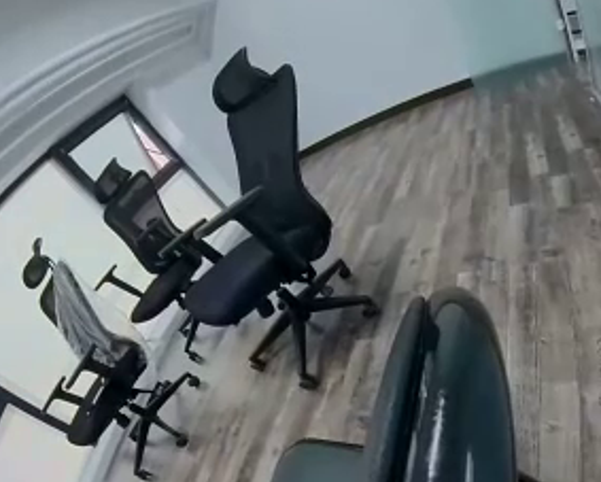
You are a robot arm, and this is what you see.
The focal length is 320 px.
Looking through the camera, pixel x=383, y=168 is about 2.07 m away.
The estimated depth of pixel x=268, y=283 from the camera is 1.09 m.
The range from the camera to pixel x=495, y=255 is 1.06 m.
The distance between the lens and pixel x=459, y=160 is 1.68 m.
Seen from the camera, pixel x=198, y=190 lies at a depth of 3.37 m.
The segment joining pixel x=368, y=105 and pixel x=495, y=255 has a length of 2.43 m.
